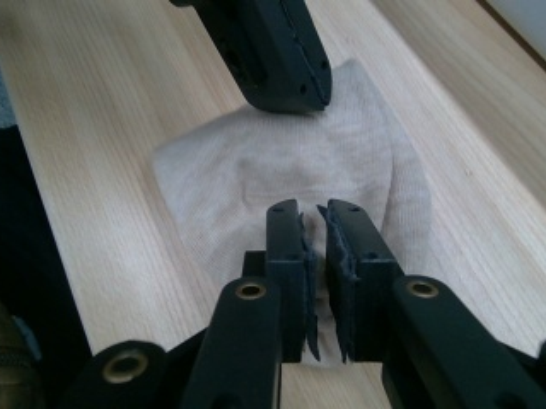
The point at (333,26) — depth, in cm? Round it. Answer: 18 centimeters
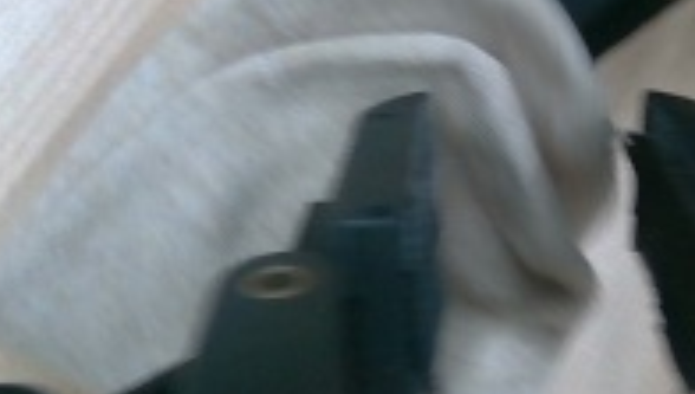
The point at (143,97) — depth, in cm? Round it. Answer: 13 centimeters
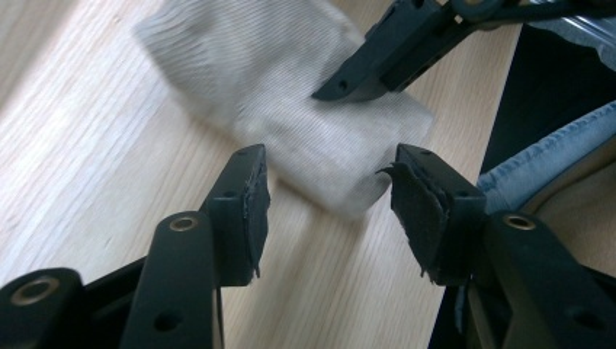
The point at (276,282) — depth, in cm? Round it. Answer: 11 centimeters
